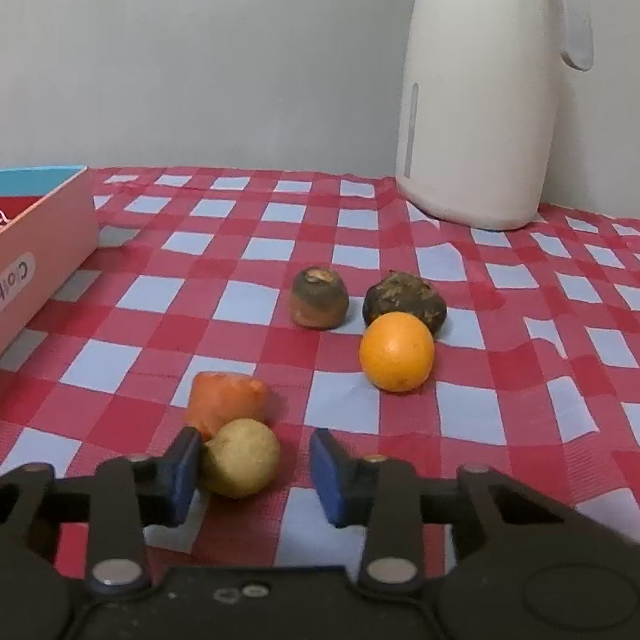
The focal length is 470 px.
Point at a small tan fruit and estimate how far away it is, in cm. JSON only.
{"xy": [241, 455], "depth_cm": 13.5}
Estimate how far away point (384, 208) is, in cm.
34.5
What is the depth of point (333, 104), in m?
0.423
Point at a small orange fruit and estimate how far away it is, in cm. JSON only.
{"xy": [398, 345], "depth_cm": 17.9}
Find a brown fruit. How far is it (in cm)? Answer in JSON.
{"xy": [318, 299], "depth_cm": 22.0}
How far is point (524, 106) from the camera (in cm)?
26.4
